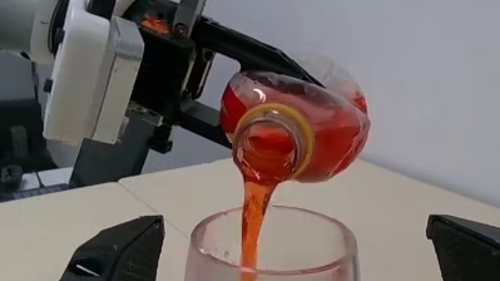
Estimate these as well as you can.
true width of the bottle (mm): 41
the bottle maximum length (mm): 61
